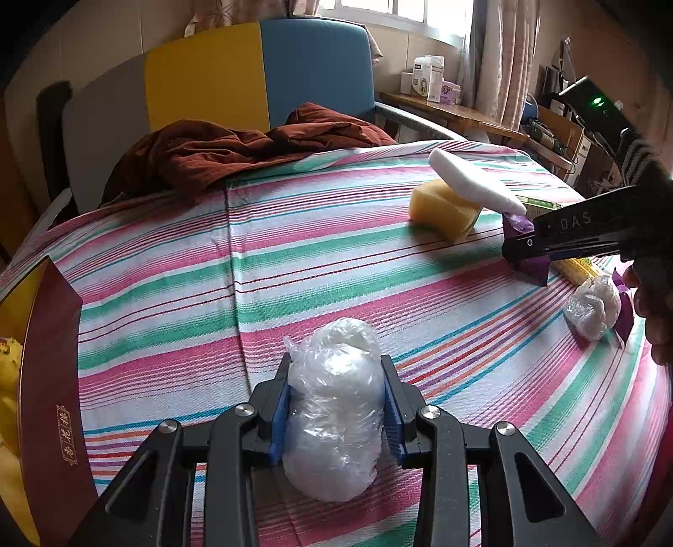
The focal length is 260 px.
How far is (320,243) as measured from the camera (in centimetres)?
19.1

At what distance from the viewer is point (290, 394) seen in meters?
0.091

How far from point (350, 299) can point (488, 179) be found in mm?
166

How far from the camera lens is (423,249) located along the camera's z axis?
195 millimetres

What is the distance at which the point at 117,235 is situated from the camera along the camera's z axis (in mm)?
201

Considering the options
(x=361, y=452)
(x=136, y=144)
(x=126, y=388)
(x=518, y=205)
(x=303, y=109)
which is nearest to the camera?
(x=361, y=452)

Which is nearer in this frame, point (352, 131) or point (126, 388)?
point (126, 388)

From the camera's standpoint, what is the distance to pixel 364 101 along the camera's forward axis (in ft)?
2.344

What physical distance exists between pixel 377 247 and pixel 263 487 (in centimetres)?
17.2

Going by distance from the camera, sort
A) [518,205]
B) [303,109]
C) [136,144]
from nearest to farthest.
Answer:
1. [518,205]
2. [136,144]
3. [303,109]

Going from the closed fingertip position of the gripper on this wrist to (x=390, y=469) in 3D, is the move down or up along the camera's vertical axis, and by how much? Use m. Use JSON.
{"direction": "down", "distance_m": 0.042}

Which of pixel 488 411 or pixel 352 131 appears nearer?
pixel 488 411

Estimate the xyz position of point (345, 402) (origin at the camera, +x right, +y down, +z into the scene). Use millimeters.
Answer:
(3, 36, 82)

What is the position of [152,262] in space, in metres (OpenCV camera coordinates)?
(-0.149, -0.026, 0.172)

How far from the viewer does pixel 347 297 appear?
15.8 cm

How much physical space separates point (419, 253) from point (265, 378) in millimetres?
143

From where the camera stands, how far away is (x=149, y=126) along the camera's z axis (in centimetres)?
51.0

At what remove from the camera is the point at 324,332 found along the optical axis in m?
0.104

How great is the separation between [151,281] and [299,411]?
0.156 meters

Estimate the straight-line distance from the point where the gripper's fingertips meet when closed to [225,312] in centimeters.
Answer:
7.1

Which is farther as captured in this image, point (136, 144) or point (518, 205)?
point (136, 144)

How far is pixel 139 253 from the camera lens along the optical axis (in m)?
0.181

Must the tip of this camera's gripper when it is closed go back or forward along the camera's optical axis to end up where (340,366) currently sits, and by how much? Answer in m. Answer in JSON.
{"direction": "back", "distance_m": 0.042}

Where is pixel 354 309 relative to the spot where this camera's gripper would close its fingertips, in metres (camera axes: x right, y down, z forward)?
(0.012, -0.026, 0.022)

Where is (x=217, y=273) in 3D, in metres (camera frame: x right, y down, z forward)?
(-0.082, -0.014, 0.166)

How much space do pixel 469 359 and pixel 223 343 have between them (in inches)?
5.49
